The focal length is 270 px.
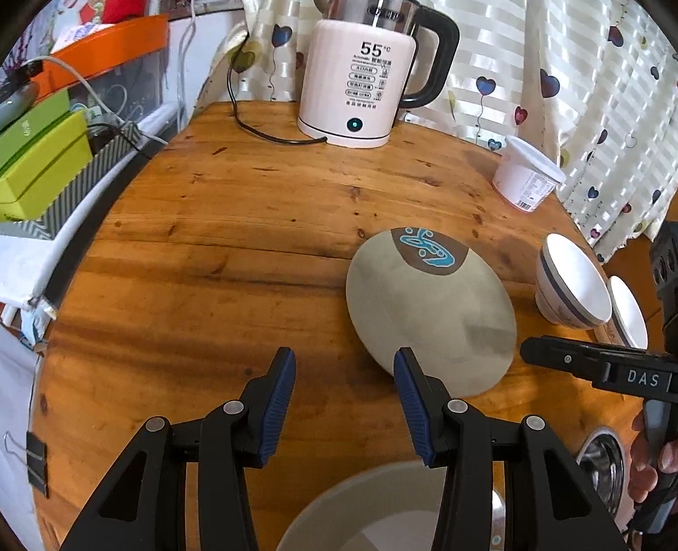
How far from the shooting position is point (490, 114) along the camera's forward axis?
46.5cm

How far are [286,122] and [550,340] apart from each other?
0.435 m

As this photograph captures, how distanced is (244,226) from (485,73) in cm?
56.3

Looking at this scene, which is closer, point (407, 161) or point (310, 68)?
point (310, 68)

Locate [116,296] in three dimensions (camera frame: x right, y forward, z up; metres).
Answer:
(-0.180, 0.165, -0.015)

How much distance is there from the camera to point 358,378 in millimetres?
169

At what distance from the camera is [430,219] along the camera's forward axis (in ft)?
0.923

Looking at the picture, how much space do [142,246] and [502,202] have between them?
0.464 metres

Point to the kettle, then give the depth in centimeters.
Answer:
(366, 81), 27.3 centimeters

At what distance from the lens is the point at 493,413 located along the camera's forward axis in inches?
6.46

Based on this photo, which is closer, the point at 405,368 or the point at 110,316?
the point at 405,368

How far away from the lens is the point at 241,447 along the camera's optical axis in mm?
63

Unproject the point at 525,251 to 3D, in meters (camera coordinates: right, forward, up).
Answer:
(0.242, 0.292, 0.033)

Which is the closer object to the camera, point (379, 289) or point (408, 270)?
point (379, 289)

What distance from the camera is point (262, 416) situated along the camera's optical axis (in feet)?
0.244

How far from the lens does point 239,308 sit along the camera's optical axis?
18.3cm

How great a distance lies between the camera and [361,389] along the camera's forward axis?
0.165m

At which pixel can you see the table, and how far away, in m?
(238,236), 0.221 m

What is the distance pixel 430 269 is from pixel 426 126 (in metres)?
0.403
